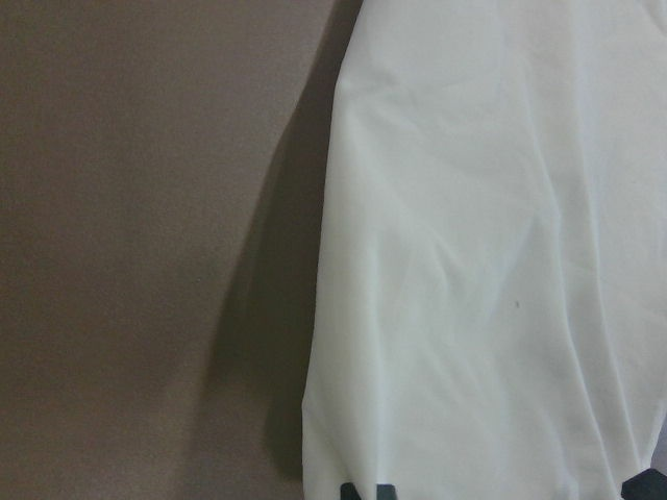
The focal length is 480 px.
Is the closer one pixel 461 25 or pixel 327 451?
pixel 327 451

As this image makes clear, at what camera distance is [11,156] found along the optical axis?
13.4 cm

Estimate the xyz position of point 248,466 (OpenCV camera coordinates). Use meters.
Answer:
(-0.030, 0.074, 0.169)

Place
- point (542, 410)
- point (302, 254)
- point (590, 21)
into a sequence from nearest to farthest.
point (302, 254) < point (542, 410) < point (590, 21)

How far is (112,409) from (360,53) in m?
0.155

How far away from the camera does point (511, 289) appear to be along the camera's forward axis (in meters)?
0.229

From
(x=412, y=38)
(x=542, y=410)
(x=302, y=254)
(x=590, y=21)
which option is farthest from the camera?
(x=590, y=21)

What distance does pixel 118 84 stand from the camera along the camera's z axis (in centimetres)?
15.0

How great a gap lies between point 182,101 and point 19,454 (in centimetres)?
11.6

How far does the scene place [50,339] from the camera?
5.44 inches

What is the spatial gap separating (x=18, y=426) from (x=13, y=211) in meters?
0.059

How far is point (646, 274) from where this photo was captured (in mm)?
326

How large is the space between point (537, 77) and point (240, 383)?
8.30 inches

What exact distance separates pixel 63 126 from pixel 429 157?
0.136m

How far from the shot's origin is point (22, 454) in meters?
0.133

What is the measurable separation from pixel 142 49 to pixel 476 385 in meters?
0.186

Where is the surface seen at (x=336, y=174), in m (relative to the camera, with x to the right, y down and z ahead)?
(0.001, -0.029, 0.181)

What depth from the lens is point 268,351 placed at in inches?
6.89

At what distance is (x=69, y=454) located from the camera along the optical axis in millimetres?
139

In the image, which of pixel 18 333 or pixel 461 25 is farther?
pixel 461 25

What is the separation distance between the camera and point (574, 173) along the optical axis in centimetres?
27.0

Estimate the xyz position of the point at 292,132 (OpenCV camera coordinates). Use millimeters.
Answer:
(-16, -45, 183)
